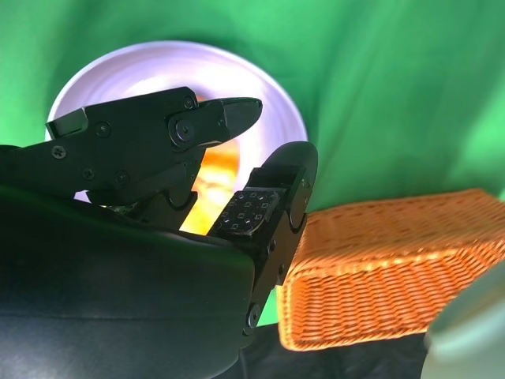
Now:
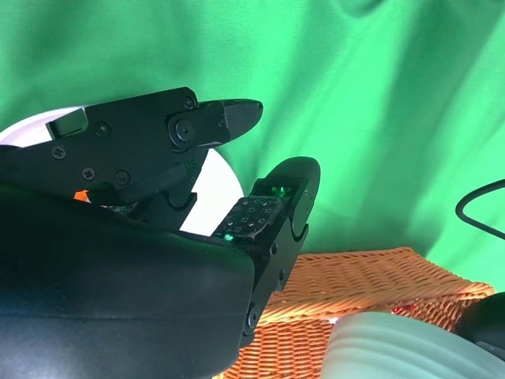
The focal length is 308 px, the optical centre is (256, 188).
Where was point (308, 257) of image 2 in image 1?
[369, 205]
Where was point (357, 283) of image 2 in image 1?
[423, 227]
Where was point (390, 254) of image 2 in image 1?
[458, 197]
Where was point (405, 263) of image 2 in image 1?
[476, 205]
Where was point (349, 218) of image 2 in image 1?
[413, 159]
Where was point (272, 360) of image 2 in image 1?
[335, 312]
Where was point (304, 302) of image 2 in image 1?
[373, 245]
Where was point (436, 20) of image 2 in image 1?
out of view
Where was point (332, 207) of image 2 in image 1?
[395, 147]
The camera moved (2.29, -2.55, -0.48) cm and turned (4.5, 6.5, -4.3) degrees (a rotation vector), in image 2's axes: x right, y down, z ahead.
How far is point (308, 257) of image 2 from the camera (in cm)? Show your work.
In image 1: (369, 205)
Lens distortion: small
With the camera's turn undone = (369, 205) rotated by (-4.5, -6.5, 4.3) degrees = (329, 235)
Shift in y = 235 - 257 = -22 px
Pixels from centre = 235 - 188 = 47 px
Depth = (focal length * move down - pixels from centre * move ahead) / shift = (308 * (-2.55) - 47 * (-0.48)) / (-22) = (-785.4 - (-22.56)) / (-22) = -762.84 / (-22) = 34.7 cm
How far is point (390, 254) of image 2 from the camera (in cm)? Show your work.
In image 1: (458, 197)
Lens distortion: small
With the camera's turn undone = (458, 197) rotated by (-4.5, -6.5, 4.3) degrees = (410, 233)
Shift in y = 233 - 254 = -21 px
Pixels from centre = 233 - 188 = 45 px
Depth = (focal length * move down - pixels from centre * move ahead) / shift = (308 * (-2.55) - 45 * (-0.48)) / (-21) = (-785.4 - (-21.6)) / (-21) = -763.8 / (-21) = 36.4 cm
